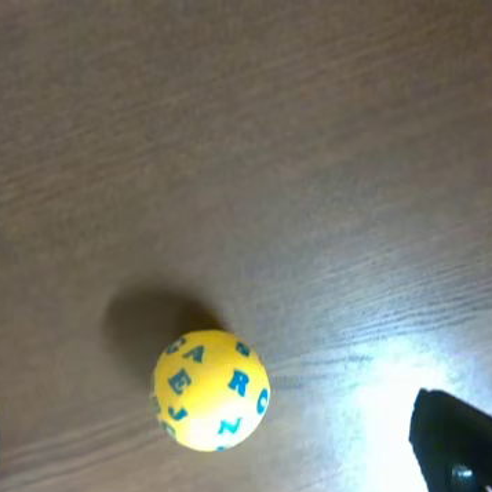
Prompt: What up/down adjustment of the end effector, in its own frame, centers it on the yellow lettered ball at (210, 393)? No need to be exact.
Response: 0.09 m down

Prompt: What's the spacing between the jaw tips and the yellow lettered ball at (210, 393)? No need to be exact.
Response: 0.14 m

